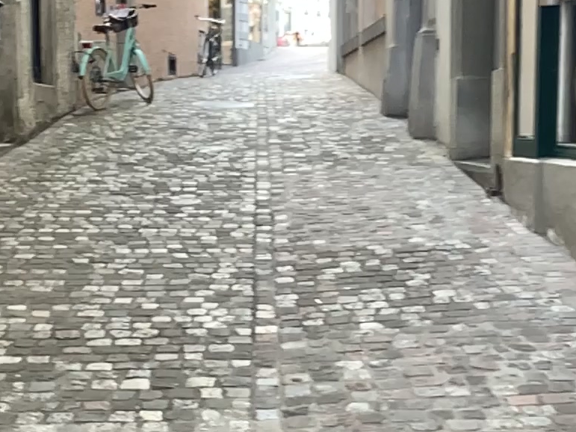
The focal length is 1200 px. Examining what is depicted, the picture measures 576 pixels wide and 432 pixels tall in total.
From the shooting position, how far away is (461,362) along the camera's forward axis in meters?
4.21

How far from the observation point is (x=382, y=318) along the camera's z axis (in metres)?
4.77

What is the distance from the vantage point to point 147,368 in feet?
13.8

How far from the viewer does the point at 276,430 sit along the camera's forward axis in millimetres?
3646
